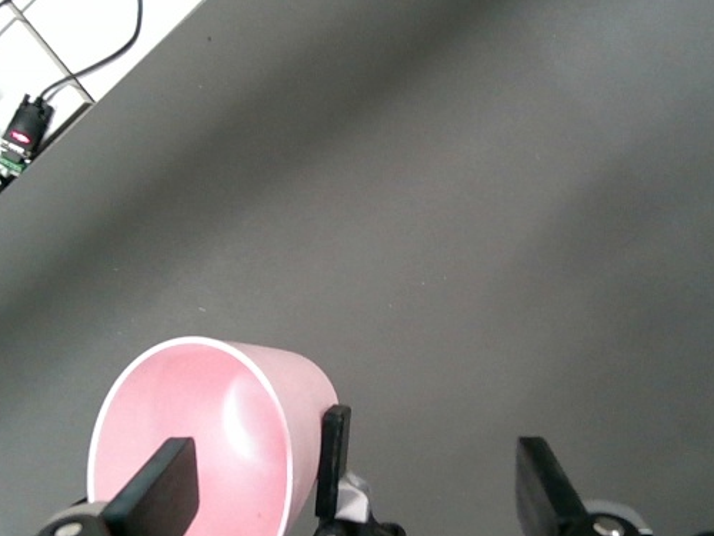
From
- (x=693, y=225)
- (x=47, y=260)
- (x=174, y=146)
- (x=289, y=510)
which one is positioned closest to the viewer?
(x=289, y=510)

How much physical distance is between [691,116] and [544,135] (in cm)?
14.2

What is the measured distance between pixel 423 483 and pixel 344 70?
1.477ft

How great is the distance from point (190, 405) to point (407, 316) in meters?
0.38

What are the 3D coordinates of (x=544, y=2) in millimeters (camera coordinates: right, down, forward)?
(184, -260, 526)

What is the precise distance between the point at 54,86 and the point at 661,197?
0.65 metres

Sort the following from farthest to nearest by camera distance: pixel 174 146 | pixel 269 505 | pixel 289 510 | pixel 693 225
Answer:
pixel 174 146, pixel 693 225, pixel 269 505, pixel 289 510

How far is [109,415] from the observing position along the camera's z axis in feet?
0.66

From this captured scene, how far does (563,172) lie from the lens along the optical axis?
0.54 metres

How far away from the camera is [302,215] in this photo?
23.19 inches

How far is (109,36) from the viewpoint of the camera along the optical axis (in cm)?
60.1

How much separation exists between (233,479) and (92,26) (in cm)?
55.6

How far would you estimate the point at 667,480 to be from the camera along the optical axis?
0.57 metres

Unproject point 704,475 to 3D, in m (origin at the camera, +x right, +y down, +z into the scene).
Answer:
(0.366, 0.218, 0.563)

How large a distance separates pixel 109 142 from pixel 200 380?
1.526 feet

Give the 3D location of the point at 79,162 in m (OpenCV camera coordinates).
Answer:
(-0.304, -0.116, 0.617)

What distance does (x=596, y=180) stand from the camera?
54.0 centimetres

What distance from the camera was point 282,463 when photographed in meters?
0.25

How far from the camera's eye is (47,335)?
25.61 inches

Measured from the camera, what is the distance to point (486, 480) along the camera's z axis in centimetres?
59.8

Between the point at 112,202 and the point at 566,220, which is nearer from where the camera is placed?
the point at 566,220

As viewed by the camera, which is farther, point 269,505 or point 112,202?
point 112,202

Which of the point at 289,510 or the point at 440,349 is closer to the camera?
the point at 289,510
